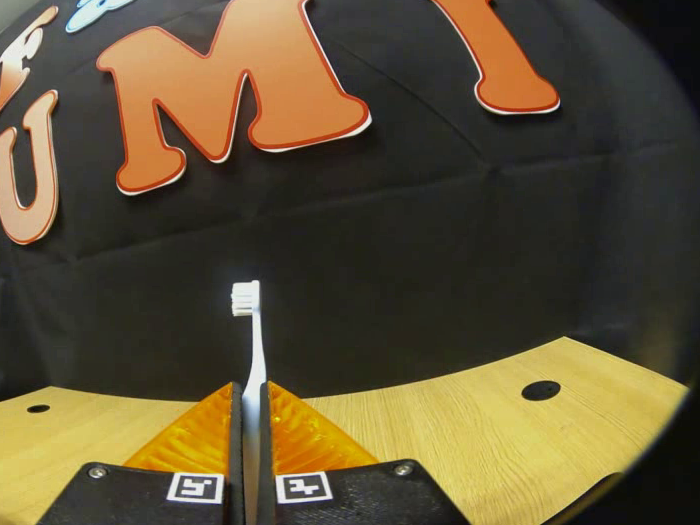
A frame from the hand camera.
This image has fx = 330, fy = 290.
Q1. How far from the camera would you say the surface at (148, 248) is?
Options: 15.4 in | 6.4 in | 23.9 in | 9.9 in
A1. 15.4 in

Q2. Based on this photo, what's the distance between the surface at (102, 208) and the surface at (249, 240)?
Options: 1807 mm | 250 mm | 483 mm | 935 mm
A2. 250 mm

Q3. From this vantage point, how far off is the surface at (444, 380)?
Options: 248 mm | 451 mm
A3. 451 mm

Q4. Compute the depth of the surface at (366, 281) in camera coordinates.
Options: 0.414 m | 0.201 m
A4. 0.414 m

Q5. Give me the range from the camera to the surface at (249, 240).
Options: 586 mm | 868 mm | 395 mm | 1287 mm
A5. 395 mm

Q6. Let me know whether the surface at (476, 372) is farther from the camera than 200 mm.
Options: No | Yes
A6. Yes

